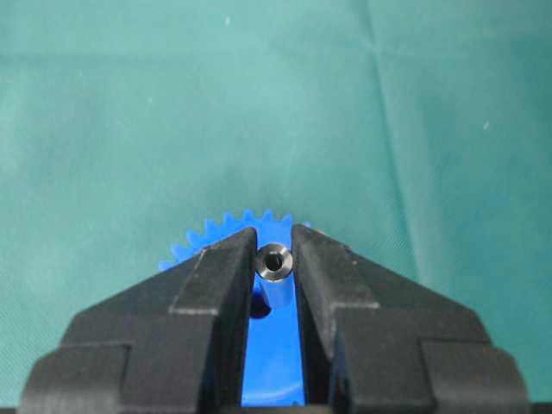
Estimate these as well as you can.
### How far off is point (52,321) from whoever took this picture in cm?
22.3

### Depth of point (158,137) from the viewer in cm?
23.7

### Say how far point (154,116) is from point (184,165). Use cm.
2.5

### What depth would a depth sensor at the camera report for point (184,165) in cm?
23.4

### For this image, determine the depth of point (86,245). Use cm.
22.8

### Let me know the depth of point (112,129). Use cm.
23.8

### Find the distance between point (409,260) and the camera. Use cm.
22.7

